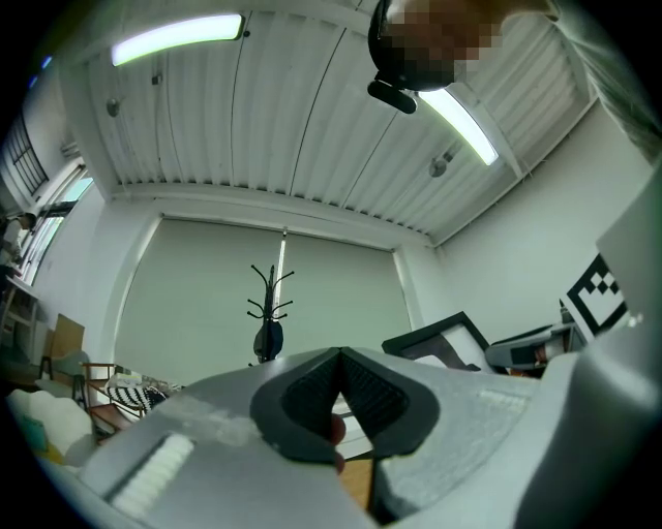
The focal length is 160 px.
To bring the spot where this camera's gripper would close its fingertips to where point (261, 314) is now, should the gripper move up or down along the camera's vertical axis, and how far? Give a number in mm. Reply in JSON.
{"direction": "down", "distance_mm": 397}

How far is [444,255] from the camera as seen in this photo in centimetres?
253.7

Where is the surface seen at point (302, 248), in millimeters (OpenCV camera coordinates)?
(-397, -248, 1915)

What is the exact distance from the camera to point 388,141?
127.7 centimetres

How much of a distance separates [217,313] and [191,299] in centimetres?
32.0

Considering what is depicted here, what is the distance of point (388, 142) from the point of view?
1287mm

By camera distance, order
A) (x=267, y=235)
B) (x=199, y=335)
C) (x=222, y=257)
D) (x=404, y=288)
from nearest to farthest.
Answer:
(x=199, y=335)
(x=222, y=257)
(x=267, y=235)
(x=404, y=288)

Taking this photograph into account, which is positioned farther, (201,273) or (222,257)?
(222,257)

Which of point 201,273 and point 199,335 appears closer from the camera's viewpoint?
point 199,335

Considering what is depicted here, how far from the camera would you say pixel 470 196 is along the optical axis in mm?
1801

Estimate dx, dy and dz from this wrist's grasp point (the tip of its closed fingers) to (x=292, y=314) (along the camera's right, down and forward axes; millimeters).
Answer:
(-430, 414, 1388)

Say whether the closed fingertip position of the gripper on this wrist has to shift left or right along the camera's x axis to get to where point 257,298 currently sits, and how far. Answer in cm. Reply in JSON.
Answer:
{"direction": "left", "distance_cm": 78.1}

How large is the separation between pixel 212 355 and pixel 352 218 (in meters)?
2.219

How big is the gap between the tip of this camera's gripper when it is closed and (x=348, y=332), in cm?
163.5

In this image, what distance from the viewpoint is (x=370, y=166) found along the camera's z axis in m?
1.548

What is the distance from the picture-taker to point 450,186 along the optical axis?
1705 millimetres

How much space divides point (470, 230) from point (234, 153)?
3.506 m

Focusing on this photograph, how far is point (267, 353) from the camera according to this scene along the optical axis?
830mm

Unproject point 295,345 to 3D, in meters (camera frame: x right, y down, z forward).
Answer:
(-0.370, 0.739, 1.369)

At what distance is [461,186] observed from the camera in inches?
65.67

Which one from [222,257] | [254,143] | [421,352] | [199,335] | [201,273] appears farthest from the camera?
[222,257]

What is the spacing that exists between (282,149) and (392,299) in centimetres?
222.4

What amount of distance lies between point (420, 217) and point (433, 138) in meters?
1.259

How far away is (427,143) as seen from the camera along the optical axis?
124.4 centimetres

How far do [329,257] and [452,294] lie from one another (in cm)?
219.7

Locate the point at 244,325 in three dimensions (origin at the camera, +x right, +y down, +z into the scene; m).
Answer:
(-0.837, 0.542, 1.289)

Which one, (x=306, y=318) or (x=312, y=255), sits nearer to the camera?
(x=306, y=318)
